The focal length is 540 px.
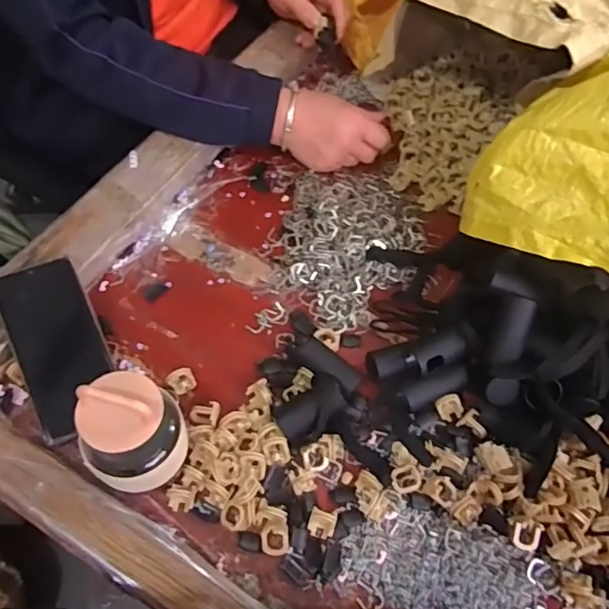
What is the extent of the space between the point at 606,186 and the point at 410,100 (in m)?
0.318

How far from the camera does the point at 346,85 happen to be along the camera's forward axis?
0.726 meters

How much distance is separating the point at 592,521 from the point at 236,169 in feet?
1.665

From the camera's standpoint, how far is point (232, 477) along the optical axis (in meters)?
0.453

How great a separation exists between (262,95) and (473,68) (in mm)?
273

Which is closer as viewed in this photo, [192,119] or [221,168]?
[192,119]

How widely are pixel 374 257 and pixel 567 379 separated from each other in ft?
0.709

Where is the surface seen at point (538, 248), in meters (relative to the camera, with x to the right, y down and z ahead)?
(0.194, -0.046, 0.461)

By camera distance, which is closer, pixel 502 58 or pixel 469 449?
pixel 469 449

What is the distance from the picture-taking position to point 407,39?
704 millimetres

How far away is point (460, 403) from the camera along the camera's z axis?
498mm

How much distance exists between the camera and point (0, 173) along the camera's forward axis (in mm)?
831

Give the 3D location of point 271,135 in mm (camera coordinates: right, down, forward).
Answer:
(-37, -187, 613)

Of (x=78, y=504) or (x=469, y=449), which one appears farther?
(x=469, y=449)

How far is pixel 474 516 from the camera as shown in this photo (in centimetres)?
44.7

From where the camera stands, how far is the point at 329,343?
0.521 m

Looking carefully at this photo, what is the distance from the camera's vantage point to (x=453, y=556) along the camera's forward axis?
0.429 meters

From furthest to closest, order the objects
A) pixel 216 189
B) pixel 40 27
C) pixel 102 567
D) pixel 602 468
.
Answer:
pixel 216 189
pixel 40 27
pixel 602 468
pixel 102 567

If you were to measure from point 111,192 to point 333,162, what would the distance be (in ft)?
0.805

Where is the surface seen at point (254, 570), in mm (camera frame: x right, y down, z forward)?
(-40, 214, 423)

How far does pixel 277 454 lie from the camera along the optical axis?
1.525ft

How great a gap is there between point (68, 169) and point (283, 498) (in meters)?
0.605

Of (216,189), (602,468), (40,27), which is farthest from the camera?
(216,189)
